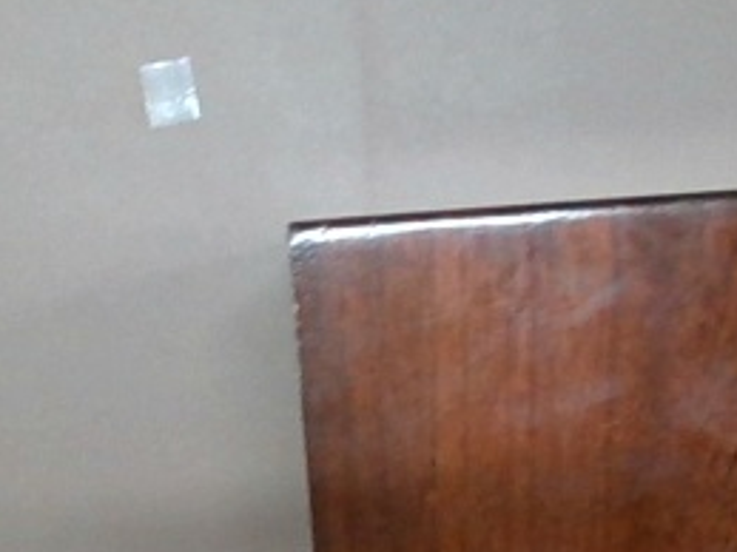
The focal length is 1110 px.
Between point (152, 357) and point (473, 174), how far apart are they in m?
0.179

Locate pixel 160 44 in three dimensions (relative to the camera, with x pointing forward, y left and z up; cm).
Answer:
(53.3, 9.9, 10.9)

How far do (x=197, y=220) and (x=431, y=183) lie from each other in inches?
4.47

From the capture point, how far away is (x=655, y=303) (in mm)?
332

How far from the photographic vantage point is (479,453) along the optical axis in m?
0.331

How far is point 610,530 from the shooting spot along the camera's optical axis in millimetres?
333

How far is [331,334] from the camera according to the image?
0.330 m

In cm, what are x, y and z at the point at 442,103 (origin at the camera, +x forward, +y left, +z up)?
(53.8, -3.5, 8.1)

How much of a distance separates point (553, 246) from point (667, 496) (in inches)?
3.30

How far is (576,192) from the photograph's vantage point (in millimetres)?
541

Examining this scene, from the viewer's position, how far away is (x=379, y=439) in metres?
0.330

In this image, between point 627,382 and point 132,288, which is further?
point 132,288

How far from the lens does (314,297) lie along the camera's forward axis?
12.97 inches

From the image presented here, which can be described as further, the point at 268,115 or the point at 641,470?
the point at 268,115

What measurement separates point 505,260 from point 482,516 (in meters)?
0.077

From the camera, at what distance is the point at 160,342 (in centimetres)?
53.5

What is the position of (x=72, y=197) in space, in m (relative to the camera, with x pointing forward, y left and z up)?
(0.532, 0.143, 0.037)

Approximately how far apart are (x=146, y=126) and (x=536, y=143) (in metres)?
0.187

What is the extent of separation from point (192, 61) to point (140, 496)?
0.212m

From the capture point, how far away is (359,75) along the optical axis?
1.762 feet

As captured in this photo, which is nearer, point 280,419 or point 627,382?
point 627,382
